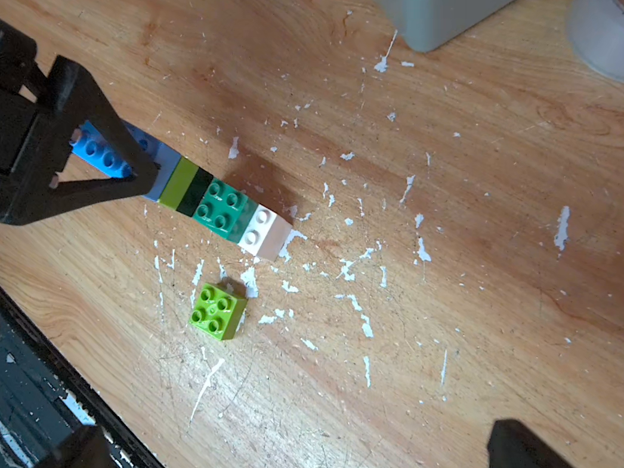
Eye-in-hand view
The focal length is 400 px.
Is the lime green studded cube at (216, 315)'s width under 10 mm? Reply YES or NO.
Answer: NO
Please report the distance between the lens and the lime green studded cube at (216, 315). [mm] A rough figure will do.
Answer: 306
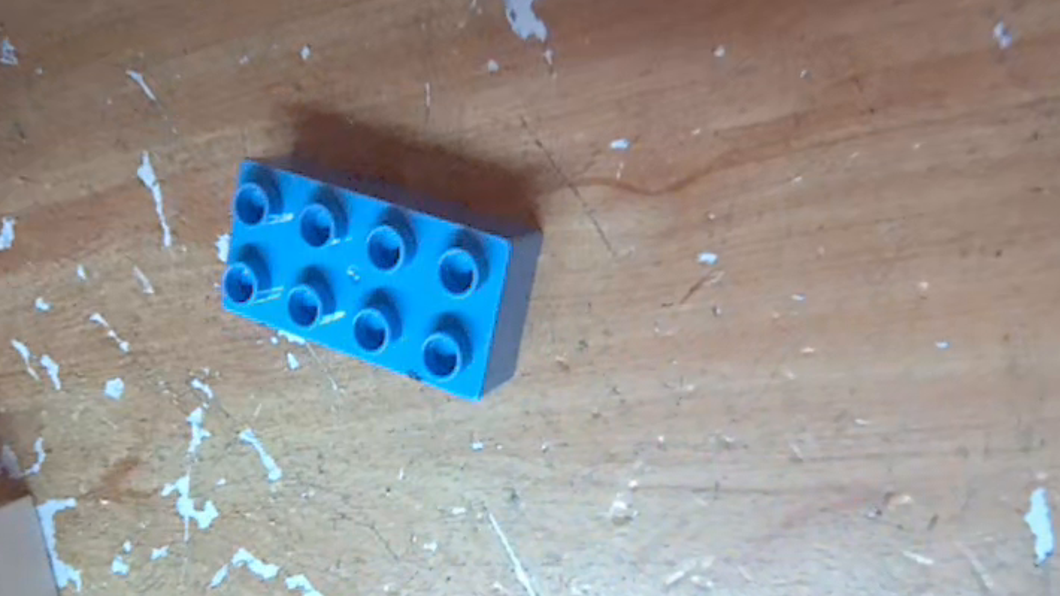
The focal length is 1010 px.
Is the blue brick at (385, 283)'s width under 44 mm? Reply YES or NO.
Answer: YES
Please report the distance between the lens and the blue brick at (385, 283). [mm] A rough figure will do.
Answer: 205
